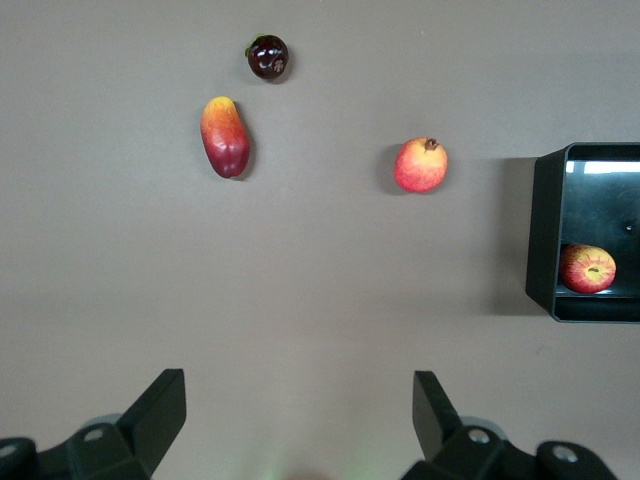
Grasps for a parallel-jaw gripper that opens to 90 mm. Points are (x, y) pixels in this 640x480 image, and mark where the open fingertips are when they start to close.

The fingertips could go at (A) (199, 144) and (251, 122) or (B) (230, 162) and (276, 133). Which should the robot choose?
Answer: A

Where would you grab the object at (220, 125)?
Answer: [[201, 147], [252, 129]]

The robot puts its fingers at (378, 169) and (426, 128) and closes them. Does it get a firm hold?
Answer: No

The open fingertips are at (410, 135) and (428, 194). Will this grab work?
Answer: Yes

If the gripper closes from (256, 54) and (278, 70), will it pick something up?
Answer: No

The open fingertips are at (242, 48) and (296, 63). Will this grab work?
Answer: Yes

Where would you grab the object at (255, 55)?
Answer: [[248, 76], [293, 45]]

